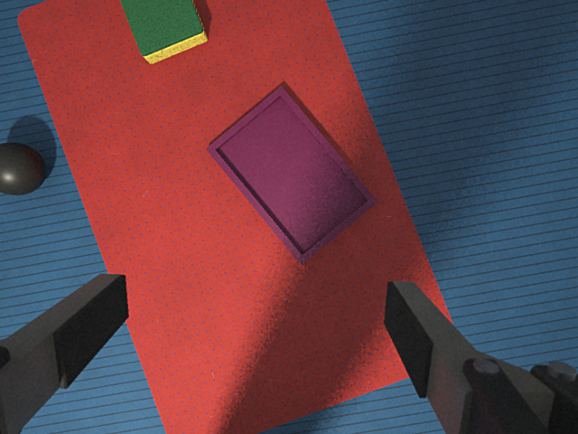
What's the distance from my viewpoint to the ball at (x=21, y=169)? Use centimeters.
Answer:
~38.7cm.
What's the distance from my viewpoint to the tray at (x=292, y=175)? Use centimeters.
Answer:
~42.2cm.
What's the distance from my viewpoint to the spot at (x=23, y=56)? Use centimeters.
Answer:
~43.9cm.
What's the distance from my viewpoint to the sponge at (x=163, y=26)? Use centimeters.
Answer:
~40.8cm.
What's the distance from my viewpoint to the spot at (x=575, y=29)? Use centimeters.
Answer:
~41.8cm.
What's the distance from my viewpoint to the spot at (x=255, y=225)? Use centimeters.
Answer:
~42.5cm.
